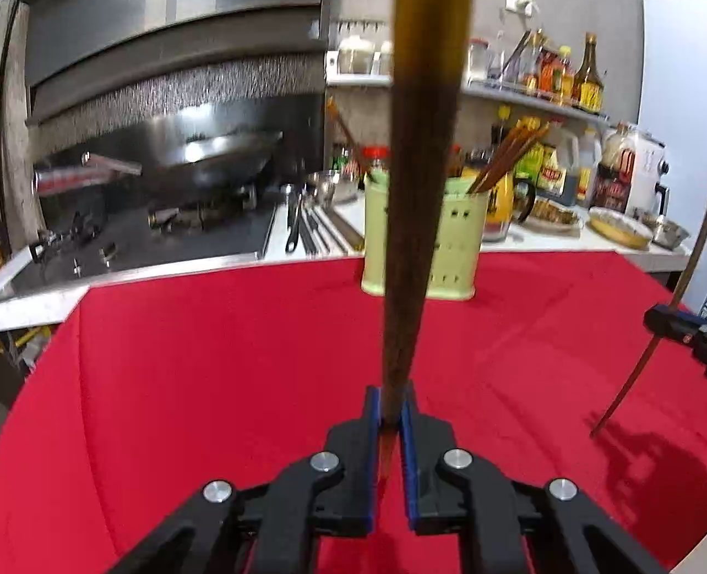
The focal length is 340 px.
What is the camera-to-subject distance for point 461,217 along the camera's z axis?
1.153 feet

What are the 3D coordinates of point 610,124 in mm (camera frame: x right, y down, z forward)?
(735, -508, 703)

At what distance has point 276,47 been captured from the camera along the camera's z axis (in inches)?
25.27

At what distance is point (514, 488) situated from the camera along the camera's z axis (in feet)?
0.214

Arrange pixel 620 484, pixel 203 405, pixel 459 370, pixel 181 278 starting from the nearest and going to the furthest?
pixel 620 484, pixel 203 405, pixel 459 370, pixel 181 278

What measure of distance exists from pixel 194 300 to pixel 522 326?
1.319 feet

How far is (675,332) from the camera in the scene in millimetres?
138

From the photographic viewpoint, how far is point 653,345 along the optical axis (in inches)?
6.42

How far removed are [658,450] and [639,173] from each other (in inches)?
35.03

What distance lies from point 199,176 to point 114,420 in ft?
1.322

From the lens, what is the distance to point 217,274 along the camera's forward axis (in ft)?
1.503

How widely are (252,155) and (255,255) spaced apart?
19.2 centimetres

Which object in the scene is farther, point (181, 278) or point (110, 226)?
point (110, 226)

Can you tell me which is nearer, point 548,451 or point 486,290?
point 548,451

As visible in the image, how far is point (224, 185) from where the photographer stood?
567 millimetres

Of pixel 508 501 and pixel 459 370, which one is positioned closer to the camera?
pixel 508 501

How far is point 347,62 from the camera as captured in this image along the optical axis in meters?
0.631

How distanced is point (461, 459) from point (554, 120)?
1055mm

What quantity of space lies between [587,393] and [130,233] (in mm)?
841

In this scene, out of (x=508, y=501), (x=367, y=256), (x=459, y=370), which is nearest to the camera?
(x=508, y=501)

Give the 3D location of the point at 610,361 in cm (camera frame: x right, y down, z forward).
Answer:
(28.5, 7.8, 29.1)

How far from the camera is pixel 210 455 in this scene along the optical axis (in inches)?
8.68

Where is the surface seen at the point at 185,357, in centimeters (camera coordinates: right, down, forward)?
(-17.4, 6.9, 31.3)
